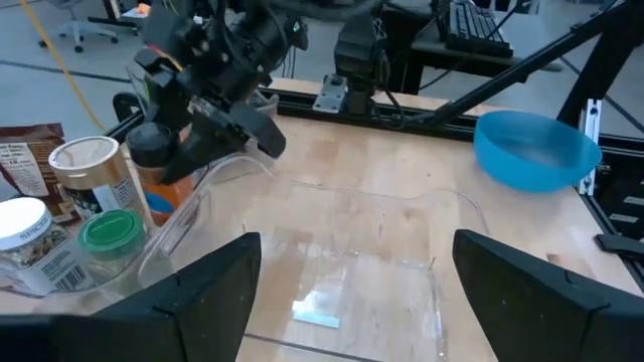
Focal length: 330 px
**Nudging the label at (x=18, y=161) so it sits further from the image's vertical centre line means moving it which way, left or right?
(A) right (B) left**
(B)

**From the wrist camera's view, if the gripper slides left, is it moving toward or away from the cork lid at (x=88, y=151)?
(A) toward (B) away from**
(A)

